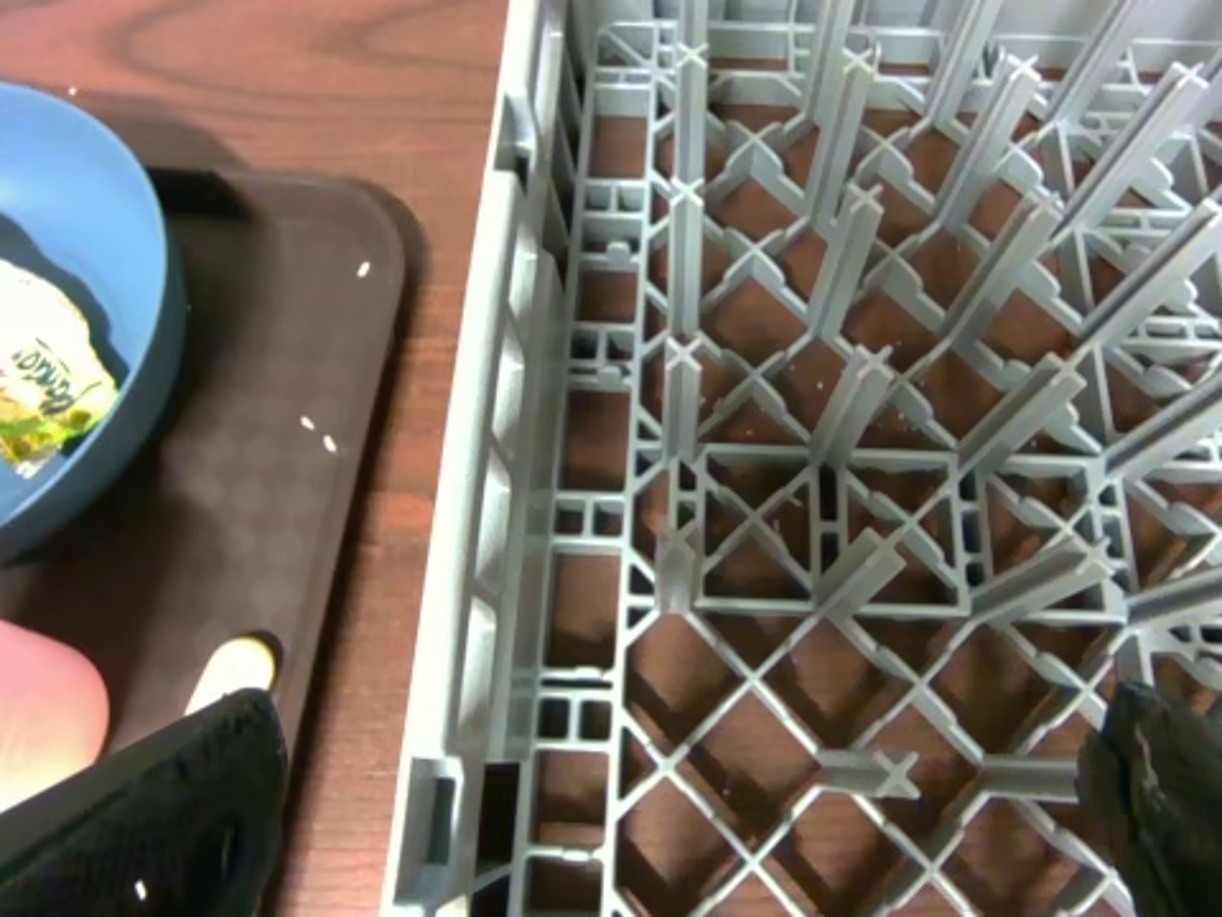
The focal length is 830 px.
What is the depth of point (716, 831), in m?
0.263
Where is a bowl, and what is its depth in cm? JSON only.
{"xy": [24, 177], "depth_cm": 32.5}
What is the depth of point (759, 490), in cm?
29.4
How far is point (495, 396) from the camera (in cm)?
21.8
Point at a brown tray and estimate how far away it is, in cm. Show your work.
Pixel: (192, 564)
Edges: (108, 686), (233, 171)
Size in pixels = sqrt((233 - 108)**2 + (686 - 171)**2) = 530 px
Actual size ~ 20.5 cm
Depth = focal length * actual size / size in pixels = 830 * 20.5 / 530 = 32.1 cm
